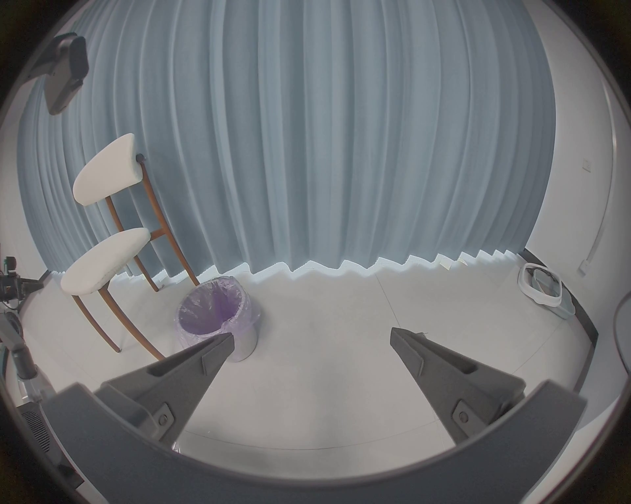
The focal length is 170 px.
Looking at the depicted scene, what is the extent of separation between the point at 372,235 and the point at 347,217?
14.2cm

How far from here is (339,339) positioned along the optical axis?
1.919 ft

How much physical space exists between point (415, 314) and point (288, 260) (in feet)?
2.120

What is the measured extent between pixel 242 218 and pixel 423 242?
89.7 centimetres

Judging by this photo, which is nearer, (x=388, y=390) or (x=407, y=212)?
(x=388, y=390)

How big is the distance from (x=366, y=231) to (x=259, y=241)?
0.514m

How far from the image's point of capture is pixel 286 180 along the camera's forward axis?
63.0 cm

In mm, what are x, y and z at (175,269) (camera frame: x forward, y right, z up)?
(847, -846, -107)

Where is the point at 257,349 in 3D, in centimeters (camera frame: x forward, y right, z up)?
(56.2, -21.3, -36.5)

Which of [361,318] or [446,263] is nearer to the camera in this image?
[361,318]

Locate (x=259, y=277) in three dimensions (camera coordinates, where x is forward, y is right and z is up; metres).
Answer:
(0.904, -0.301, -0.138)

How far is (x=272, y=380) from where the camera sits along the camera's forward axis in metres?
0.466

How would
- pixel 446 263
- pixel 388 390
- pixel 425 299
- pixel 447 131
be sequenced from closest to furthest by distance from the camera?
pixel 388 390
pixel 447 131
pixel 425 299
pixel 446 263

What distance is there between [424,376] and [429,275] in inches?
37.01

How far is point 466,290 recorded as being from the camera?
680 mm

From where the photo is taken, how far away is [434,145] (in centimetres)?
53.0

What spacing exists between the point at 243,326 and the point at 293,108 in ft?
2.415

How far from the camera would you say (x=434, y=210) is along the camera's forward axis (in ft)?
2.275

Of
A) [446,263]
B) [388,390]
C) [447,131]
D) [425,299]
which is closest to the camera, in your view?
[388,390]

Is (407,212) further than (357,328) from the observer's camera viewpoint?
Yes

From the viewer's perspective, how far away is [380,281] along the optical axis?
81.7cm

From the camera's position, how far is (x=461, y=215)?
69.3 cm

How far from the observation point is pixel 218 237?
2.531 ft
